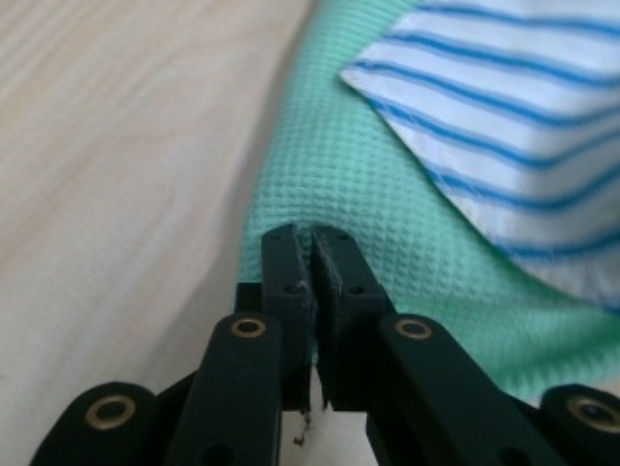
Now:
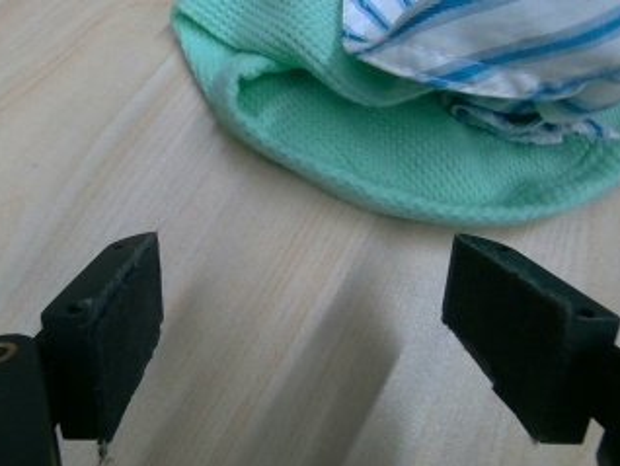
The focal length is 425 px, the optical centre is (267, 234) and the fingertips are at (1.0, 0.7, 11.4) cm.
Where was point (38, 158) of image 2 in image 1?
[6, 368]
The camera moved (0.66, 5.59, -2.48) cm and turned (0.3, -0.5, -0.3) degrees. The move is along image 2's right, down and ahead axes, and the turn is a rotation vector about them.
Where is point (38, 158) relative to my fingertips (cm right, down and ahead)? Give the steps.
Same point in image 1: (6, 368)
Lens distortion: small
Corrected for the turn = (6, 368) rotated by (-0.3, 0.5, 0.3) degrees = (10, 368)
Shift in y = 368 - 158 = 210 px
Pixels from centre = 368 - 234 = 134 px
Depth = (focal length * move down - pixels from centre * move ahead) / shift = (425 * 5.59 - 134 * (-2.48)) / 210 = (2375.75 - (-332.32)) / 210 = 2708.07 / 210 = 12.9 cm
Right of the camera = (x - centre x) * depth / focal length = (38 - 267) * 12.9 / 425 = -7.0 cm
Down from the camera = (y - centre y) * depth / focal length = (158 - 234) * 12.9 / 425 = -2.3 cm
Offset = (right, down, depth) - fingertips = (-7.0, -2.3, 12.9) - (1.0, 0.7, 11.4) = (-8.0, -3.0, 1.5) cm
Between the fingers? no
